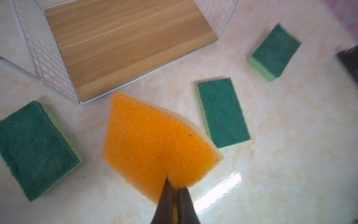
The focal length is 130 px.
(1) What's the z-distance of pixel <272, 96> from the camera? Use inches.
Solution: Roughly 10.6 inches from the viewpoint.
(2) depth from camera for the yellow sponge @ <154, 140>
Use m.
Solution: About 0.095 metres from the camera.
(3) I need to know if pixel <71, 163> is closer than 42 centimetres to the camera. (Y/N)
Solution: Y
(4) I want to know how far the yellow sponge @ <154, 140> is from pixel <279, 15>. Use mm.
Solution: Approximately 453 millimetres.
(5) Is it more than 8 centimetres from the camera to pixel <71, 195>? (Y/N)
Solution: Y
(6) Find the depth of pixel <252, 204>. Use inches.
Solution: About 8.4 inches from the camera.
